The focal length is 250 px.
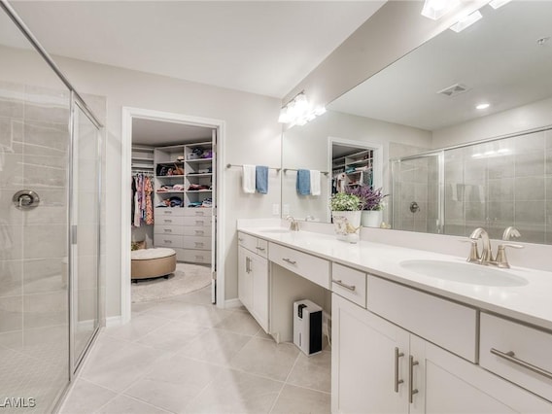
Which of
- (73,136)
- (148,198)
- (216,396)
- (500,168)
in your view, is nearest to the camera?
(500,168)

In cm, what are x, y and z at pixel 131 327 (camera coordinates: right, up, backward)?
(-130, -109, -224)

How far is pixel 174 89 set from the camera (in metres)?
2.51

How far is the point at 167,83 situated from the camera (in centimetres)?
249

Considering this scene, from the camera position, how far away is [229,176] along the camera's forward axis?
2.70 m

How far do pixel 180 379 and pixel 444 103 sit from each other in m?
2.23

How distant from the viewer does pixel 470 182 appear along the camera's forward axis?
3.80 feet

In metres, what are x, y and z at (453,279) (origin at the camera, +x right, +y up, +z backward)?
(0.78, -0.32, -1.07)

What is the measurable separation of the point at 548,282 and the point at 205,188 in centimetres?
470

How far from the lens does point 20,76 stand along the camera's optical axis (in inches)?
54.5

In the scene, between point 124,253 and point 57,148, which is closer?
point 57,148

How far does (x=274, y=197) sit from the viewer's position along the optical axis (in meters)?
2.88

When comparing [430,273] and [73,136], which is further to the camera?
[73,136]

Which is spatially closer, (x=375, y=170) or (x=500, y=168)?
(x=500, y=168)

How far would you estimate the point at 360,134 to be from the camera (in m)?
1.88

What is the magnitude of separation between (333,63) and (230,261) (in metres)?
2.17

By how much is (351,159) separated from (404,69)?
692mm

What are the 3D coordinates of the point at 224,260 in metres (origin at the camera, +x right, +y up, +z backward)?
(-0.56, -0.58, -2.68)

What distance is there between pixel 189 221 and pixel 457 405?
4573 millimetres

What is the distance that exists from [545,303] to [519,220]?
21.4 inches

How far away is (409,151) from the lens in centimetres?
147

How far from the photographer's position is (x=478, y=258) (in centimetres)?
104

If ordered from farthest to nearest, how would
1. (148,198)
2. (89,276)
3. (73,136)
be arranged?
(148,198)
(89,276)
(73,136)
